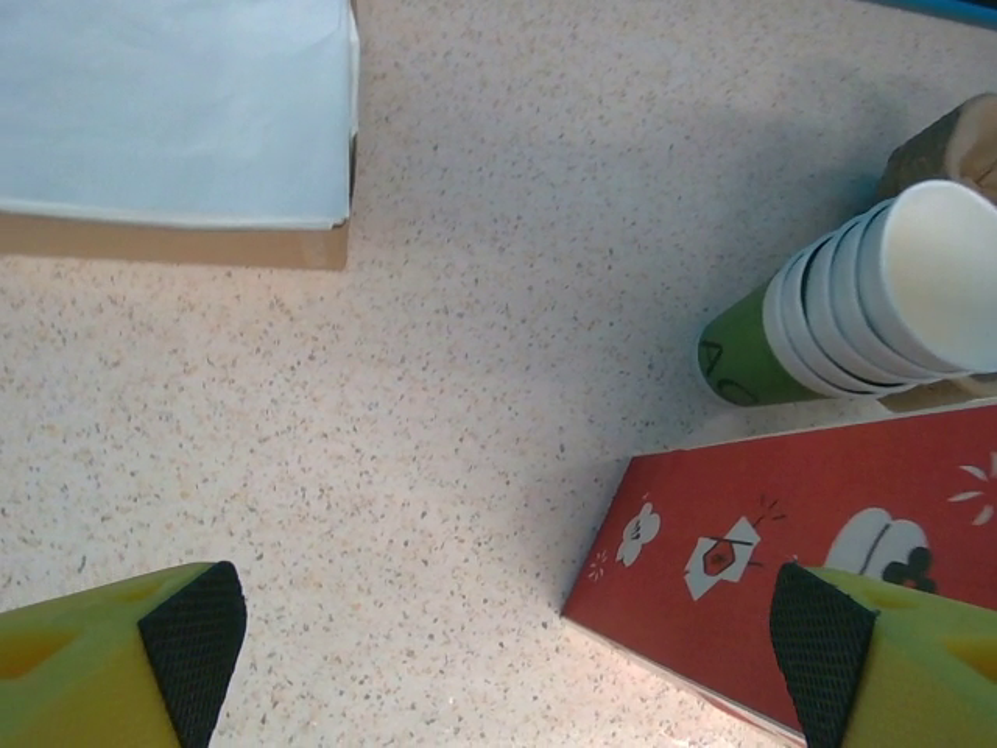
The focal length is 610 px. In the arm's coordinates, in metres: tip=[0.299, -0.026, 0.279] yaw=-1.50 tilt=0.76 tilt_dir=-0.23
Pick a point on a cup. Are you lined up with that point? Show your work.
Cup: pixel (935, 273)
Going straight down, the gripper lands at: (384, 542)
Offset right in the image: about 0.233 m
Offset up in the image: about 0.123 m
Image right, in the arm's axes = (cos(yaw), sin(yaw)) = (cos(-1.50), sin(-1.50)) = (0.071, -0.997)
Image up, in the arm's axes = (-sin(yaw), cos(yaw)) = (0.997, 0.071)
Move = offset right * image right + offset up * image up = 0.233 * (0.071, -0.997) + 0.123 * (0.997, 0.071) = (0.139, -0.224) m
Goal = tip + move = (0.299, -0.026) + (0.139, -0.224) = (0.438, -0.250) m
Length of the move = sqrt(0.139^2 + (-0.224)^2) = 0.264 m
Lined up (within 0.02 m)? 0.264 >= 0.02, so no
